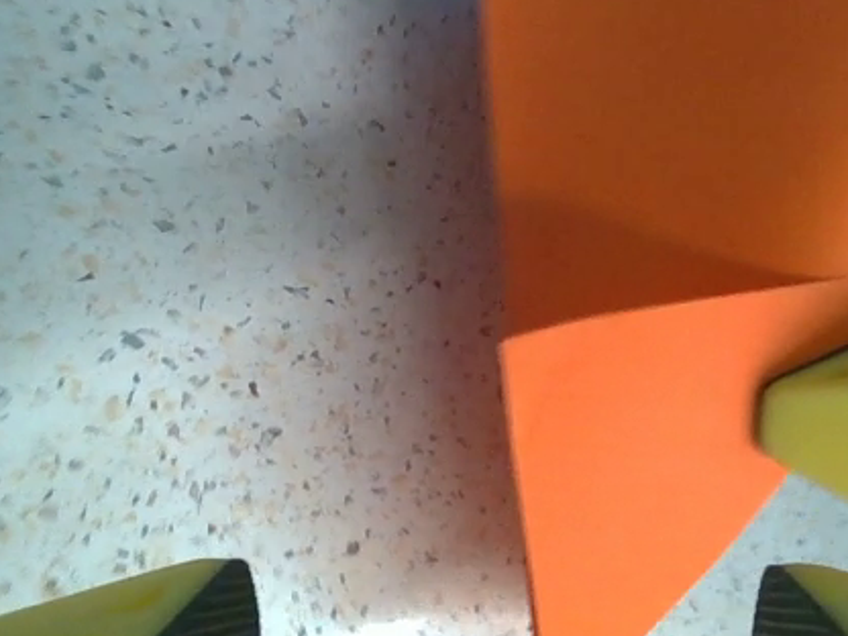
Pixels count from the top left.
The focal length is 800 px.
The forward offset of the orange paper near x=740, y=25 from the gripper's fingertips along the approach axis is 88 mm.
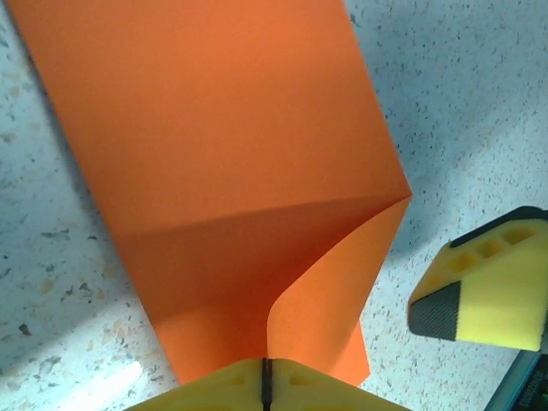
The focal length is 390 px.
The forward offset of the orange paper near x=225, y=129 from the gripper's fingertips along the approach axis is 64 mm.
